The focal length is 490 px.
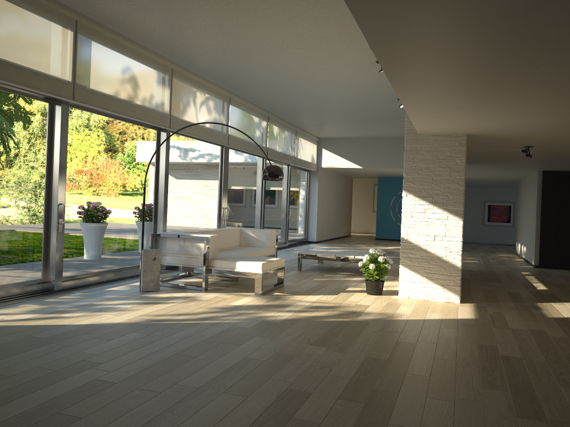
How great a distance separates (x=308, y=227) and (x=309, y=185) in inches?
47.2

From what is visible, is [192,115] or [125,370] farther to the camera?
[192,115]

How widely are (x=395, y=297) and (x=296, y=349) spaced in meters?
2.66

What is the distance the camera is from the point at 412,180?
19.3 feet

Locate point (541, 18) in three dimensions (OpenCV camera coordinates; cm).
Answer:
(118, -87, 228)

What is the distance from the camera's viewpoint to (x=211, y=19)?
213 inches

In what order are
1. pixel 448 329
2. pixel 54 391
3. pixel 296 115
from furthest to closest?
pixel 296 115 > pixel 448 329 > pixel 54 391

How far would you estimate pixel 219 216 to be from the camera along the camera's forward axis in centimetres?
878

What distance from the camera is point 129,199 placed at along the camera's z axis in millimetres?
6566

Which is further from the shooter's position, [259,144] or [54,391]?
[259,144]

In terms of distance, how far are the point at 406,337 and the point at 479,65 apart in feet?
7.23

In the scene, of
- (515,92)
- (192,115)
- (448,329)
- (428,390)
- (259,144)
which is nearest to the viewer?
(428,390)

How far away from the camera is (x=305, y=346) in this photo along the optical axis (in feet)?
12.1

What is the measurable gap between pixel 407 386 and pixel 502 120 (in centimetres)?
300

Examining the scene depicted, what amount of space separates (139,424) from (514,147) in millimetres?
6052

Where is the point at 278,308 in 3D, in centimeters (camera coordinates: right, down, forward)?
(-6, 103, 499)

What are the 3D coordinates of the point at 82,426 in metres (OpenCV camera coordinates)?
(-0.92, 1.00, 2.24)

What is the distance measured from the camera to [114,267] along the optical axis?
20.8 feet

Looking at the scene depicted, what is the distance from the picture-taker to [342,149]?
553 inches

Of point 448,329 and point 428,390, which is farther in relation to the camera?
point 448,329

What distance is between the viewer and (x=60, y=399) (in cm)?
254

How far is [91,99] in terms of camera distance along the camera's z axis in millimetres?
5606

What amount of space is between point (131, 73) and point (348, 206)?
42.0ft
